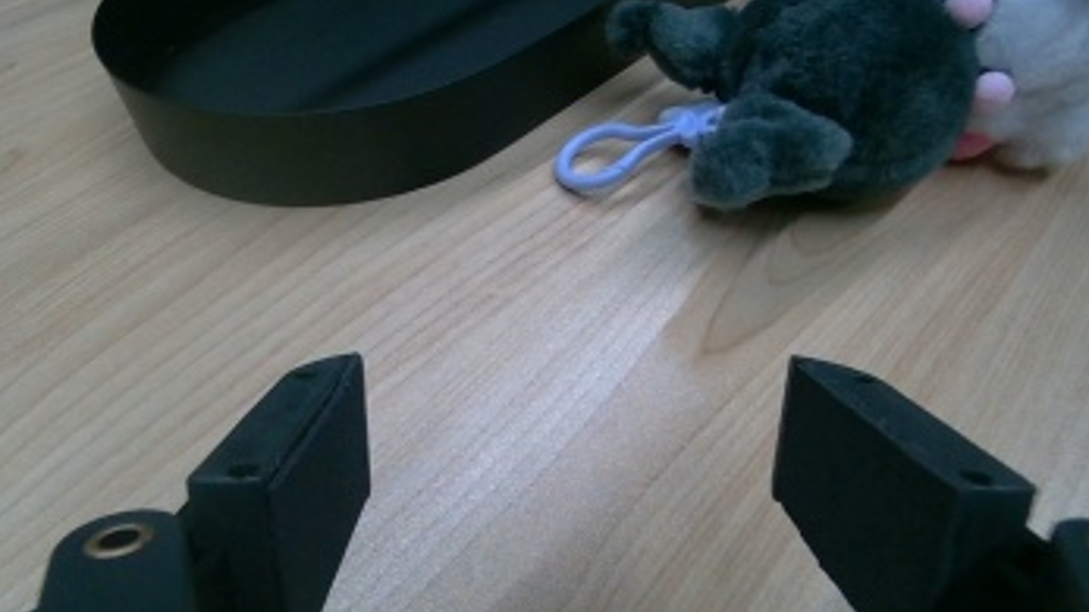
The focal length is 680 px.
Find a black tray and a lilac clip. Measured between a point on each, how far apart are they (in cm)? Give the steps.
Black tray: pixel (271, 83), depth ≈ 24.0 cm
Lilac clip: pixel (682, 130), depth ≈ 19.3 cm
Gap in the image plane ≈ 13.7 cm
Depth gap = 24.0 − 19.3 = 4.7 cm
Total distance = √(gap in the image plane² + depth gap²) = √(13.7² + 4.7²) = 14.5 cm
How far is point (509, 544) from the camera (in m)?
0.137
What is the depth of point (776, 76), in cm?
17.0
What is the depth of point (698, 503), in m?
0.141
